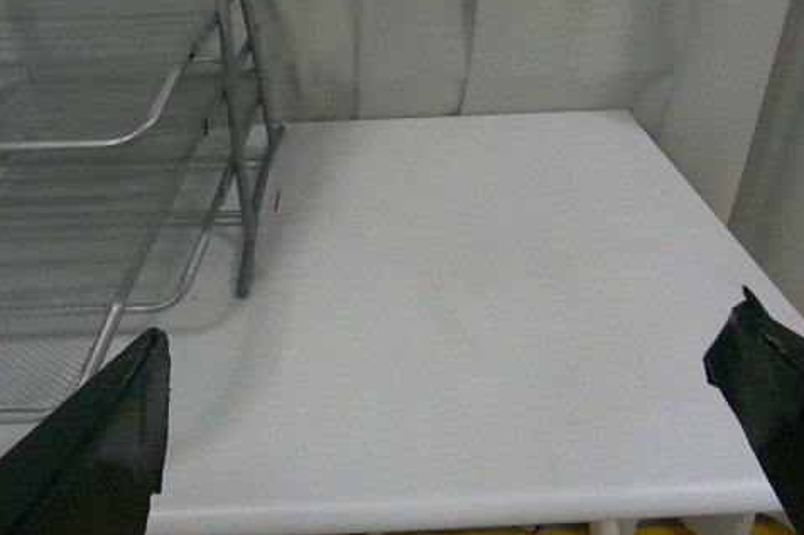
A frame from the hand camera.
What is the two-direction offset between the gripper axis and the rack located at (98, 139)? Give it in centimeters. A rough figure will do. 16 centimeters left, 10 centimeters down
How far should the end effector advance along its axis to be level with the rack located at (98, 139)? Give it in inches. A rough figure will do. 11 inches
